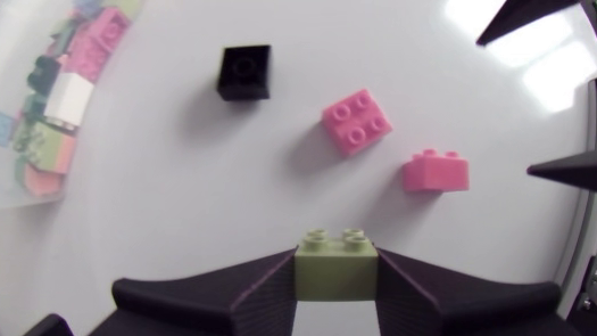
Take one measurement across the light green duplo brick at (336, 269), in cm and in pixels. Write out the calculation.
Actual span ≈ 2.5 cm
Edges: (336, 238), (336, 301)
Span in the image = 301 − 238 = 63 px
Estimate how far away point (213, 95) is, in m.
0.15
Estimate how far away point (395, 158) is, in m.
0.17
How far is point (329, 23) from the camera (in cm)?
17.0
